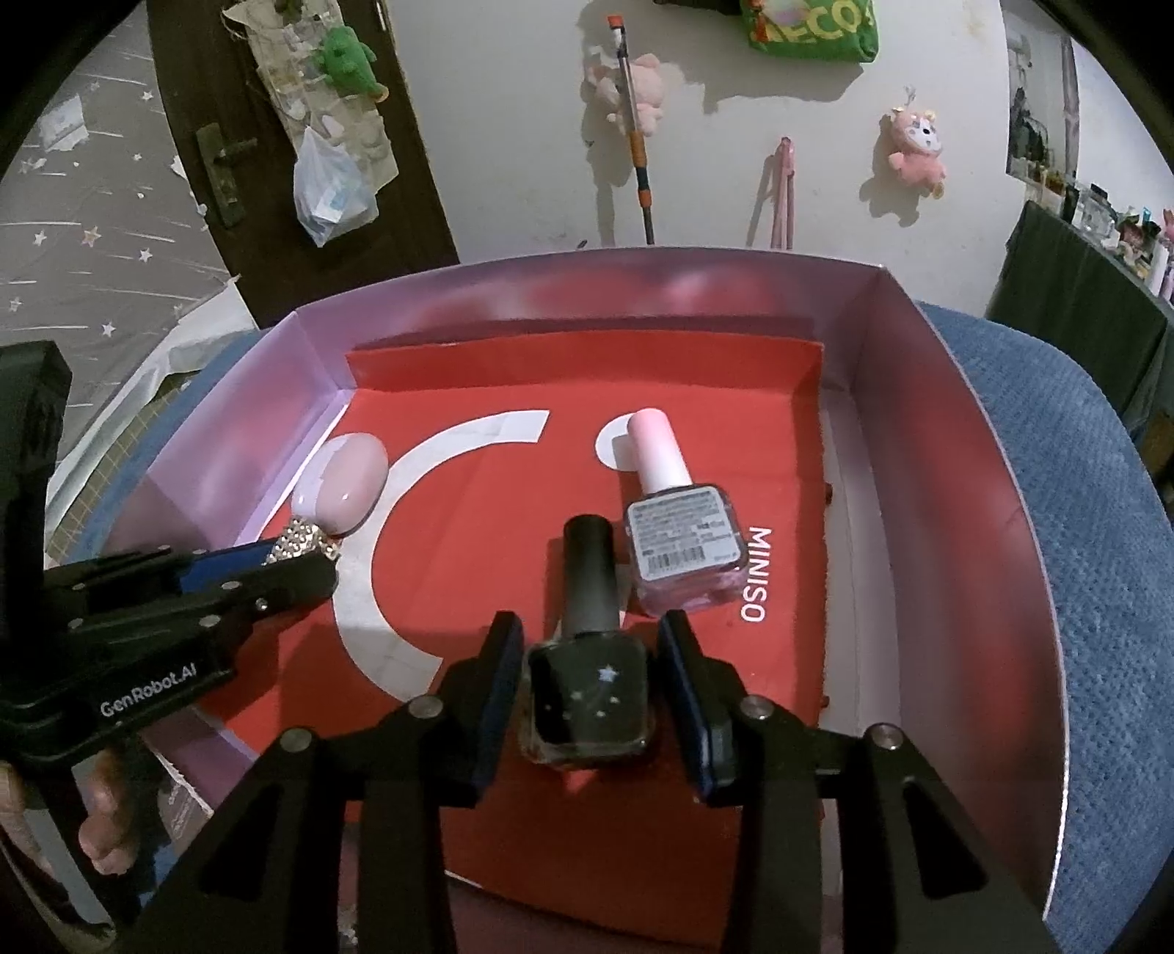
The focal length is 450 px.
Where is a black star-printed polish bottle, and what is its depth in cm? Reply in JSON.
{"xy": [585, 684], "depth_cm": 10.7}
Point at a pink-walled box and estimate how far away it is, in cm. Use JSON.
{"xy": [943, 637], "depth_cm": 8.7}
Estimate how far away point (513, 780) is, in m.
0.112
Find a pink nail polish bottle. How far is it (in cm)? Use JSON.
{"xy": [690, 558], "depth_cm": 12.5}
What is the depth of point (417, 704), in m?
0.077
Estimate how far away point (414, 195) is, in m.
1.057
